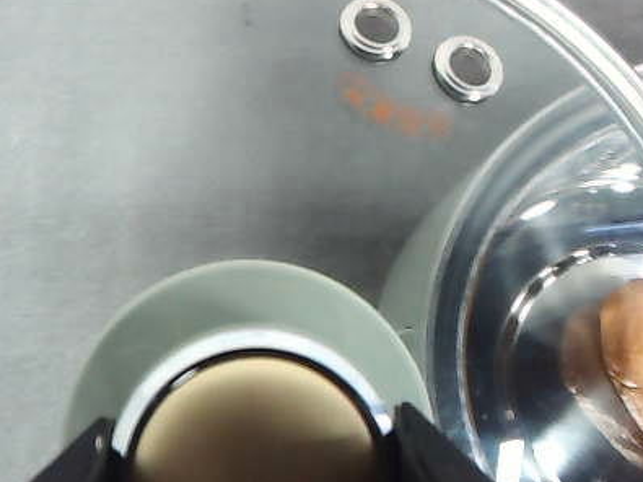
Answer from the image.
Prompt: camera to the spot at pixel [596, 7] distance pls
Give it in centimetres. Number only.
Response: 46.1

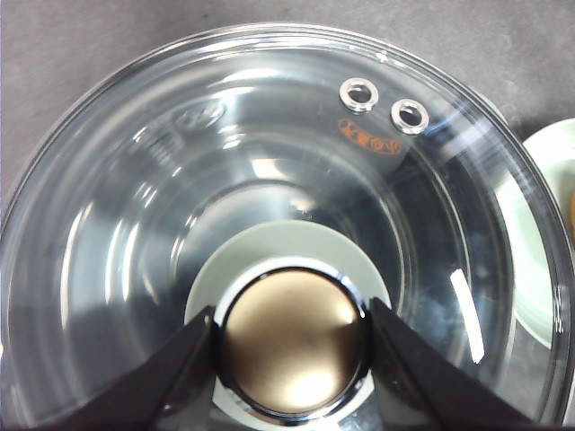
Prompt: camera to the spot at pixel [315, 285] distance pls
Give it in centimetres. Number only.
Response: 9.4

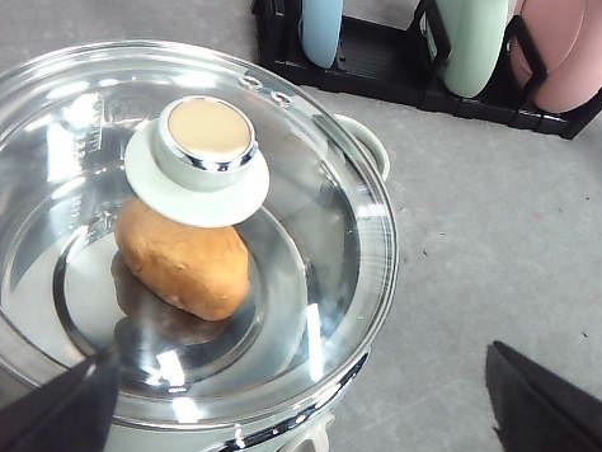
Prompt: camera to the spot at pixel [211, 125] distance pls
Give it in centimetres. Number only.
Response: 27.2

